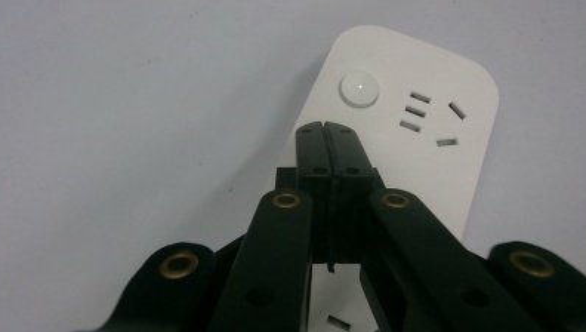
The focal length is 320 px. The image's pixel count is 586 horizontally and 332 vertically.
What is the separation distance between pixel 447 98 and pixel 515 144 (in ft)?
0.180

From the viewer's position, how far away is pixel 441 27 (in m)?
0.169

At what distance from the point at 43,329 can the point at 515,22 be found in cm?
26.3

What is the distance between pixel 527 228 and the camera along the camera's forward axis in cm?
13.7

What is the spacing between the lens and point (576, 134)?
0.150 m

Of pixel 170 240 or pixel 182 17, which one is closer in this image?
pixel 170 240

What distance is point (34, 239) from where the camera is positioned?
0.139 m

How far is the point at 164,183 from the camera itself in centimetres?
14.5

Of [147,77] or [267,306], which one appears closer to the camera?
[267,306]

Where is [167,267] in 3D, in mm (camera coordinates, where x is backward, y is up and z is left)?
(-59, -19, 23)

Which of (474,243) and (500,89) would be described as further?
(500,89)

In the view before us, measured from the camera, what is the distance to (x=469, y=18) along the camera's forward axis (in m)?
0.171

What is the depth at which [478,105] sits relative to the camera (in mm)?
122

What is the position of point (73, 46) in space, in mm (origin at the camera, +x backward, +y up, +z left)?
(-168, 62, 114)

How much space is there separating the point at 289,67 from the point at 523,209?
12.7 centimetres

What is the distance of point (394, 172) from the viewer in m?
0.115

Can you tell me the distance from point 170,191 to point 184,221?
0.049 ft

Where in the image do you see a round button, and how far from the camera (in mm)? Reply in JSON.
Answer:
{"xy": [357, 89], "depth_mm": 123}
